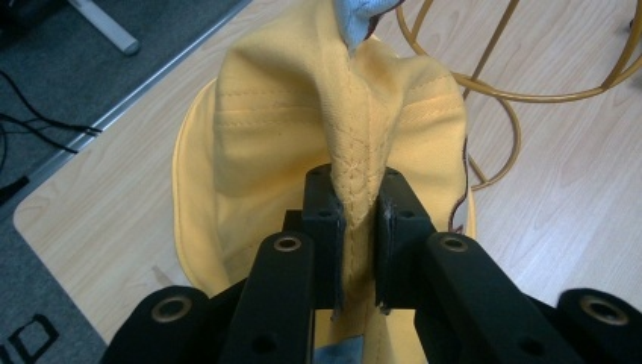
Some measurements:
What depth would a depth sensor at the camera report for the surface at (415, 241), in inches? approx. 3.1 inches
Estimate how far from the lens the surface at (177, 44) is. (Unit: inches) approx. 49.7 inches
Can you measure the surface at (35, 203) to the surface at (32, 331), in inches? approx. 33.5 inches
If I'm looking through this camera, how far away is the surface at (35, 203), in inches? approx. 15.4 inches
